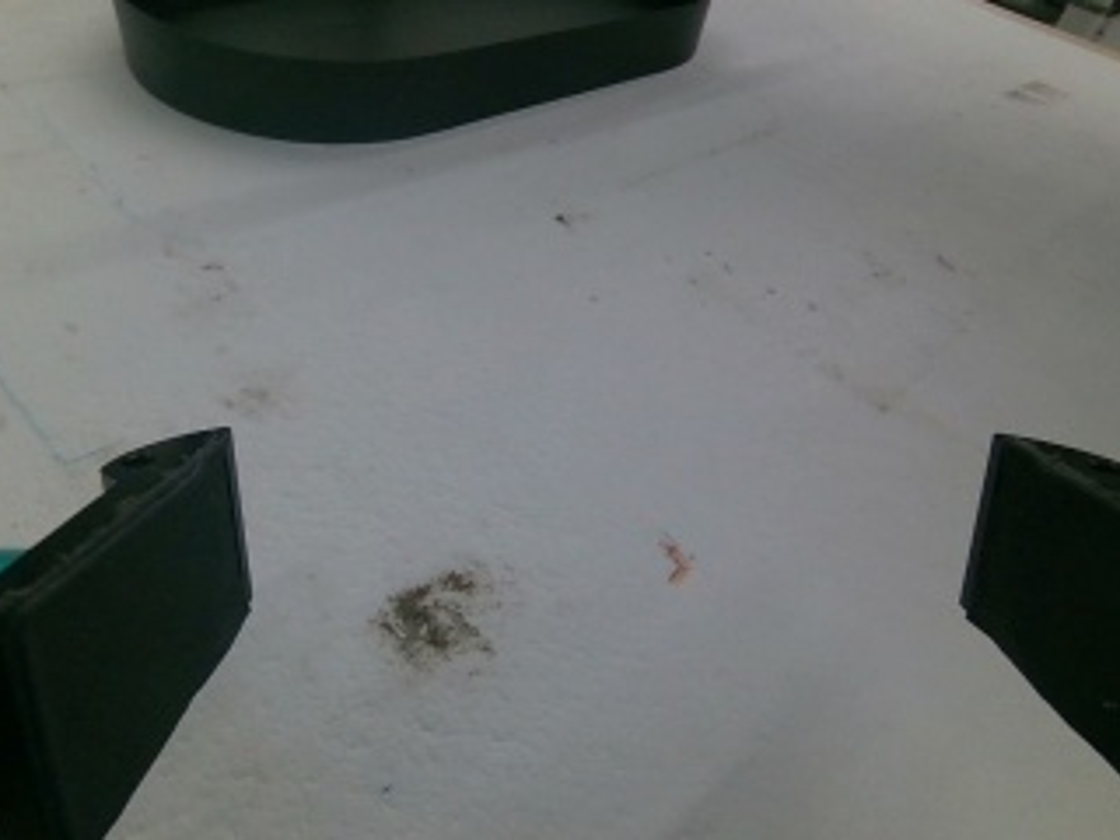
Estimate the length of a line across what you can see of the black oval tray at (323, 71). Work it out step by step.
Actual size ≈ 22.6 cm
Edges: (134, 71), (656, 71)
Size in the image = 656 - 134 = 522 px
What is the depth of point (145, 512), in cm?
7.3
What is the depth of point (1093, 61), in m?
0.509
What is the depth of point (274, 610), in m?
0.151
